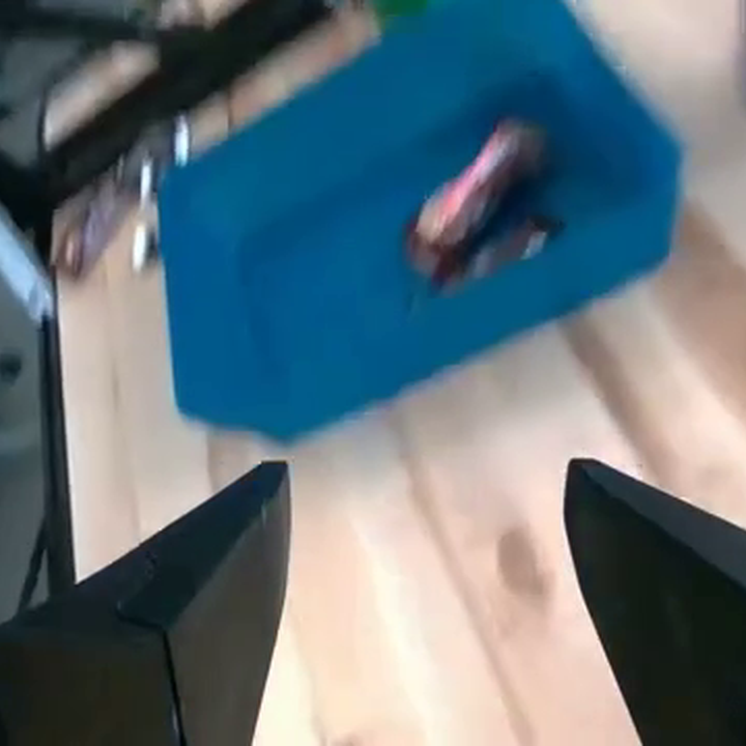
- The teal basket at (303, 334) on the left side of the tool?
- Yes.
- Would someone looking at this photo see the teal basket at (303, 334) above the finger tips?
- Yes.
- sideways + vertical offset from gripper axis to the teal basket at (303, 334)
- Left: 0.053 metres and down: 0.065 metres.
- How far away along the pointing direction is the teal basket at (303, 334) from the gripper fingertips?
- 0.292 metres.
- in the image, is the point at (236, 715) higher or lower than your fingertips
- Lower.
